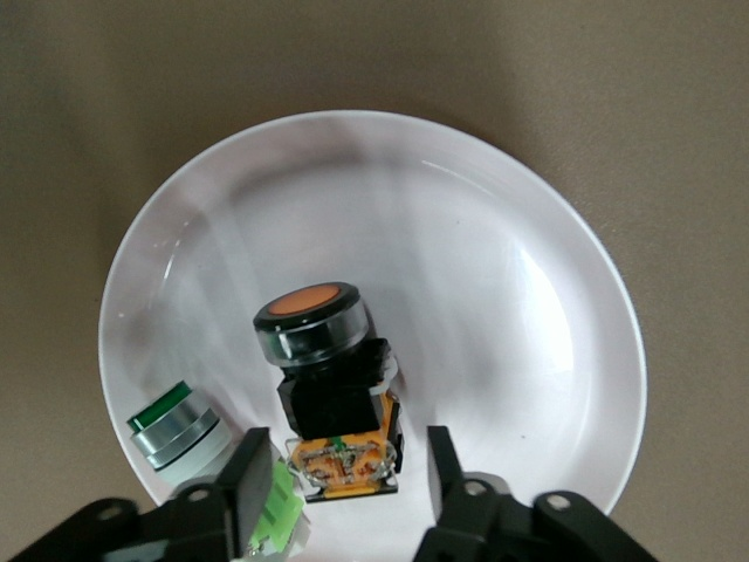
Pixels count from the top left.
Q1. depth of the switch at (316, 351)
A1. 13.4cm from the camera.

Q2. how far do my fingers have to go to hit the plate at (503, 281), each way
A2. It's 5.3cm to the right, 6.1cm up and 0.6cm back.

Q3. Give the horizontal offset in the image from the fingertips to the switch at (316, 351).
A3. 0.7cm to the left, approximately.

Q4. Seen from my wrist camera, is the switch at (316, 351) above or below my line, and how far?
A4. 4.3cm up.

